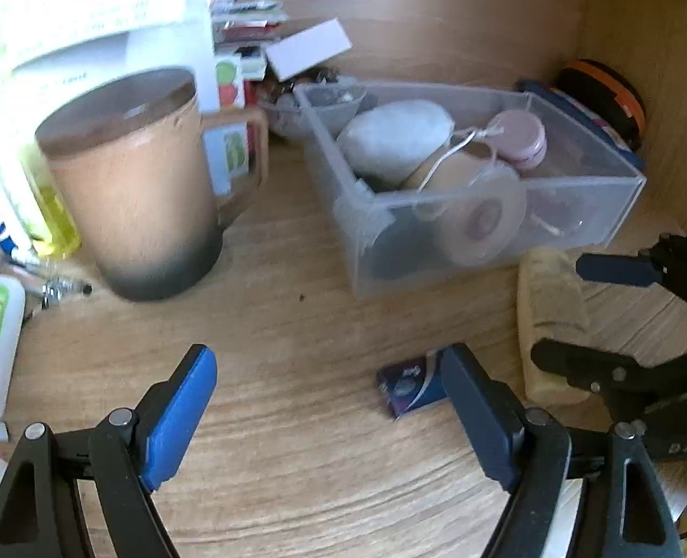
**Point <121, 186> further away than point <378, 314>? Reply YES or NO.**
NO

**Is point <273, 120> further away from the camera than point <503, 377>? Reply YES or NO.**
YES

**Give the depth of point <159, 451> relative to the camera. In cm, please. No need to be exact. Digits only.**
6

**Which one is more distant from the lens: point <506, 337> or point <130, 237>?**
point <506, 337>

